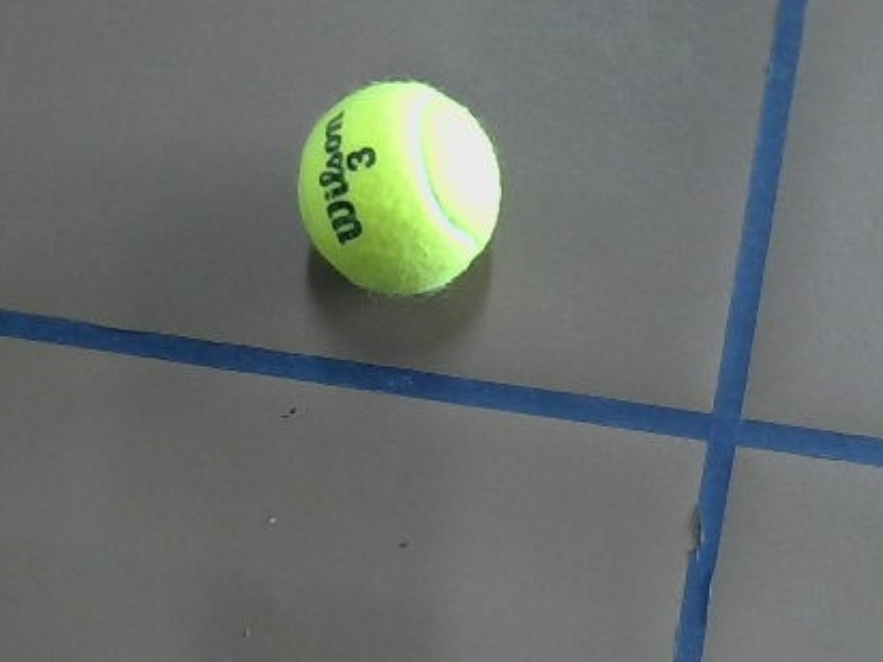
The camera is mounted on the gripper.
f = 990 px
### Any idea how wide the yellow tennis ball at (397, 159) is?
approximately 2.6 inches

